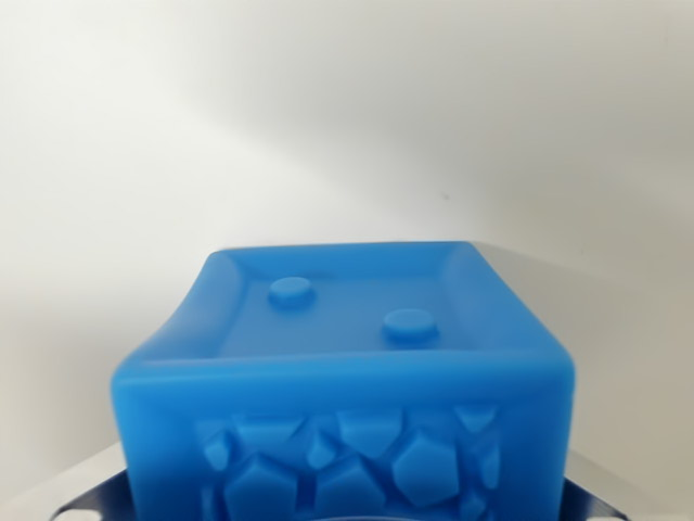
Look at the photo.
The z-distance from the camera to the spot at pixel (445,393) is 6.8 centimeters.
From the viewpoint of this photo, the spot at pixel (578,257) is 11.3 centimeters away.
The range from the camera to the spot at pixel (410,99) is 10.4 centimeters.
